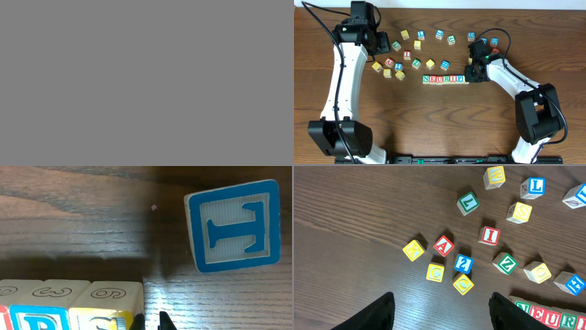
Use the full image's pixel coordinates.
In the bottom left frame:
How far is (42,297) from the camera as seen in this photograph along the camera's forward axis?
0.331 ft

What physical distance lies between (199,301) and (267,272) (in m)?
0.04

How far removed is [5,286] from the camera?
117 mm

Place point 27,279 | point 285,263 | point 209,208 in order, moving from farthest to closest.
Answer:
point 27,279, point 285,263, point 209,208

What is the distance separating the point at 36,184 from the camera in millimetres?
110

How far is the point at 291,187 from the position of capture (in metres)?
0.10

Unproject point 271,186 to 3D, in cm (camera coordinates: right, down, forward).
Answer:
(4.2, -2.0, 6.8)

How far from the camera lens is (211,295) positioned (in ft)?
0.37

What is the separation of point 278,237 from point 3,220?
13.7 cm

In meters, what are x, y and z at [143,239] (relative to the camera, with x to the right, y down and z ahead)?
(-0.001, -0.004, 0.110)

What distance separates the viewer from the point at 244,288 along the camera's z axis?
0.359 ft

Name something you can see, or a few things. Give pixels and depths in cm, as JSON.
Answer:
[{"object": "blue-framed block", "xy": [234, 225], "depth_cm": 7.2}]

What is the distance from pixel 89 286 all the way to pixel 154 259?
0.04 m

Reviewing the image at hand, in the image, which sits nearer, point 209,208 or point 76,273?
point 209,208

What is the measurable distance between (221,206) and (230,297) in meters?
0.06

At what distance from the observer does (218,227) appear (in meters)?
0.07

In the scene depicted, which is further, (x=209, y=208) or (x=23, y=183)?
(x=23, y=183)

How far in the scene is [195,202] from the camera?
0.238ft
